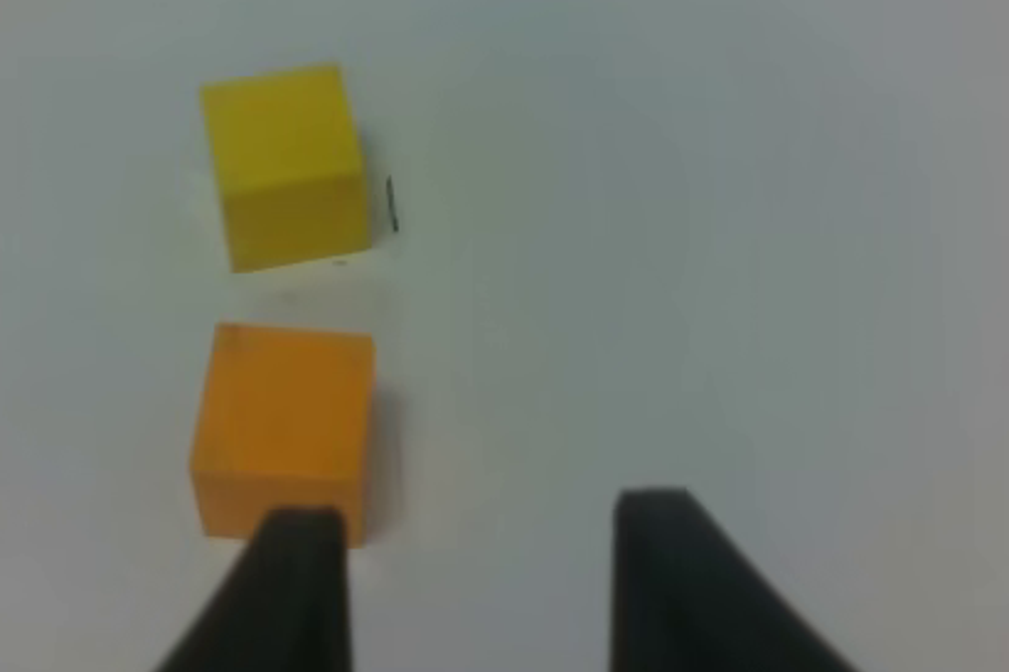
If you cut the picture in two and binned the half without the orange block seen at column 281, row 432, which half, right or left, did you bin?
Right
In a coordinate system for this image where y increases upward, would the orange block seen at column 281, row 432 get a lower y value than the yellow block seen at column 281, row 163?
Yes
Of right or left, which half of the picture lacks the orange block seen at column 281, row 432?
Right
